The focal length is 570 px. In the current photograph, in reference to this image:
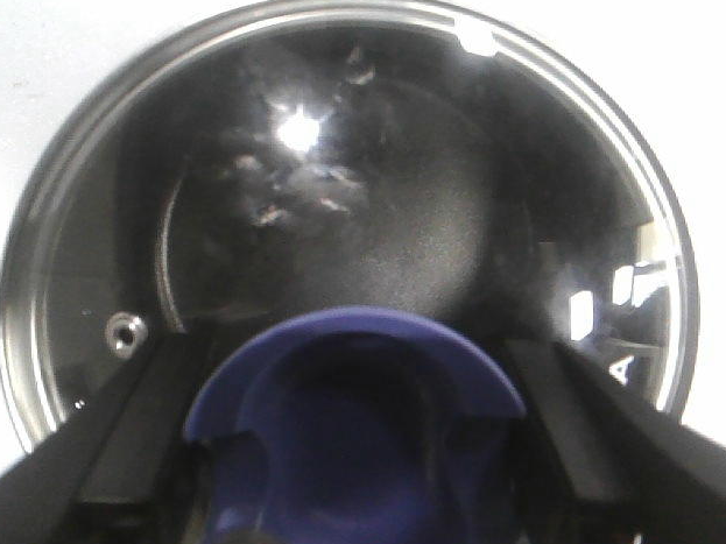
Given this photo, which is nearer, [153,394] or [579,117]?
[153,394]

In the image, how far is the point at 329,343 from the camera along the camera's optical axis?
10.0cm

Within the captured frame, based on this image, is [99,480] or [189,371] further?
[189,371]

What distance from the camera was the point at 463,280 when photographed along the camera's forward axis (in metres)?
0.225

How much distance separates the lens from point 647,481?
7.7cm

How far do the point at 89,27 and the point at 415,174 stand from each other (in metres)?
0.128

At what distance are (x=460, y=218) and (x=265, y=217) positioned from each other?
0.246 ft

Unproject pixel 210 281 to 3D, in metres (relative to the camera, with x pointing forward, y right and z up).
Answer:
(0.220, -0.059, -0.004)

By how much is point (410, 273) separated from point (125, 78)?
0.406 ft

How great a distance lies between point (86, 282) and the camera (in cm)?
16.8

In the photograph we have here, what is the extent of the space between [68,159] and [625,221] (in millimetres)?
179

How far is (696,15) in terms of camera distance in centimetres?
20.6

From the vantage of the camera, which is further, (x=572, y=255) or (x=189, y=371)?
(x=572, y=255)

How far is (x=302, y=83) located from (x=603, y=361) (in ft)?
0.481

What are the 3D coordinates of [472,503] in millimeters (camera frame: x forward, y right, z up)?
(96, 18, -38)

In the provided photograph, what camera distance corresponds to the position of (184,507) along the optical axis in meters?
0.084

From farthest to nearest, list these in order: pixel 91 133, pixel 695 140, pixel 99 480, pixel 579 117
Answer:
pixel 695 140 > pixel 579 117 > pixel 91 133 > pixel 99 480

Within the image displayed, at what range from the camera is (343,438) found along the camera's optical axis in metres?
0.103

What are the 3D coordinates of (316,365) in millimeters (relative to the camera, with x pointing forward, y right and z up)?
(102, -8, -16)

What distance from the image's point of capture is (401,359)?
0.332ft

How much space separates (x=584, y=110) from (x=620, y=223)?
0.140ft

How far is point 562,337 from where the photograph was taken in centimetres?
21.5

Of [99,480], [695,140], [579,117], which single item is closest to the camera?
[99,480]
